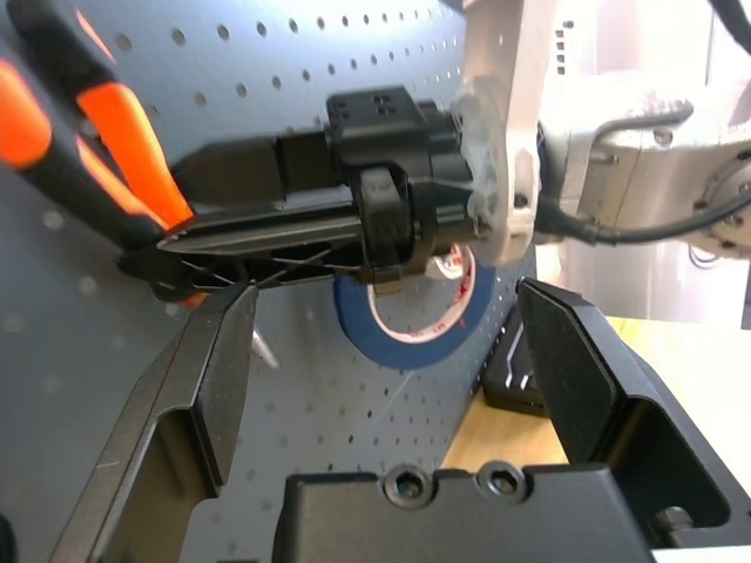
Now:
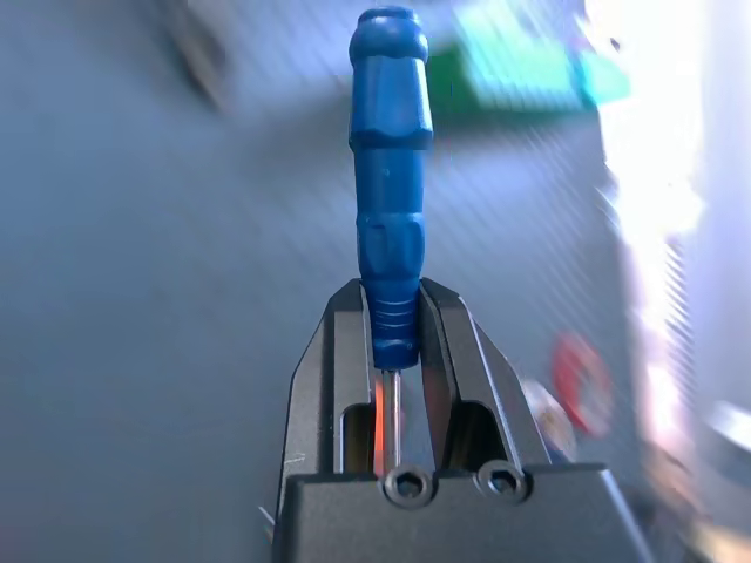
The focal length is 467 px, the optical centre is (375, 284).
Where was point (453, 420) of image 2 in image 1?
on the gripper
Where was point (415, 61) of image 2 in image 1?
out of view
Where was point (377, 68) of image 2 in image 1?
out of view
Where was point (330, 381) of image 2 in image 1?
on the gripper
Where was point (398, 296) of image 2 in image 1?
moved
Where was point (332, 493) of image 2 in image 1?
on the gripper
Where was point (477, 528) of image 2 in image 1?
on the gripper
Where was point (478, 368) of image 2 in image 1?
on the gripper
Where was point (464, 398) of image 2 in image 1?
on the gripper
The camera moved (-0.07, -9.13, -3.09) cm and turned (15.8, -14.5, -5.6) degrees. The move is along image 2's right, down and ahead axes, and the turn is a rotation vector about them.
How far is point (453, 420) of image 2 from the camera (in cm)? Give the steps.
Same point in image 1: it moves with the camera, so can't triangulate
Depth by eye ≈ 8.8 cm
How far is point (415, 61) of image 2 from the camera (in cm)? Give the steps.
Same point in image 1: out of view, so can't triangulate
Depth by eye ≈ 11.1 cm
